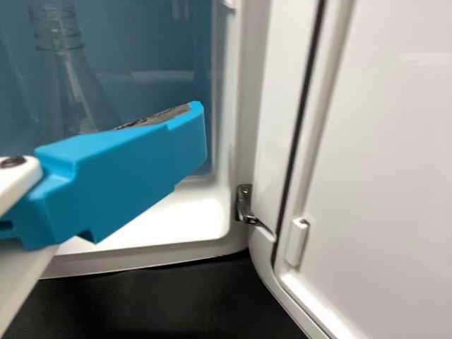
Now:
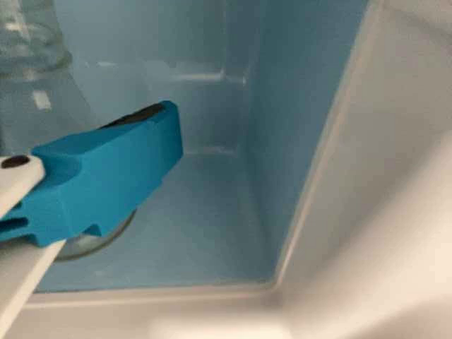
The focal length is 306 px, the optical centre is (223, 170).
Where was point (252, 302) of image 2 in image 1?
[197, 183]
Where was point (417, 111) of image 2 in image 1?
[223, 35]
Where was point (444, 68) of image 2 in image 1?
[224, 16]
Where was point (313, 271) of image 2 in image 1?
[219, 143]
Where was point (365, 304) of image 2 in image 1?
[226, 131]
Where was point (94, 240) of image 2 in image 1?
hidden
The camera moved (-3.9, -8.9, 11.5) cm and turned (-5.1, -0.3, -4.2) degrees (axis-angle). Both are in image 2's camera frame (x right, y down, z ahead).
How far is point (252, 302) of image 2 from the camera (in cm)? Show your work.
Match in image 1: (197, 183)
Lens distortion: small
With the camera's turn undone = (197, 183) rotated by (5.1, 0.3, 4.2) degrees = (199, 154)
Disparity in y = 154 - 302 = -148 px
Pixels from centre = 154 - 170 = -16 px
Depth = (focal length · move down - pixels from centre · move ahead) / disparity = (306 · (-8.9) - (-16) · 11.5) / (-148) = (-2723.4 - (-184)) / (-148) = -2539.4 / (-148) = 17.2 cm
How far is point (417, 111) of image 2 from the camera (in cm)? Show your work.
Match in image 1: (223, 35)
Lens distortion: small
With the camera's turn undone = (223, 35) rotated by (5.1, 0.3, 4.2) degrees = (236, 1)
Disparity in x = 236 - 417 = -181 px
Pixels from centre = 236 - 223 = 13 px
Depth = (focal length · move right - pixels from centre · move ahead) / disparity = (306 · (-3.9) - 13 · 11.5) / (-181) = (-1193.4 - 149.5) / (-181) = -1342.9 / (-181) = 7.4 cm
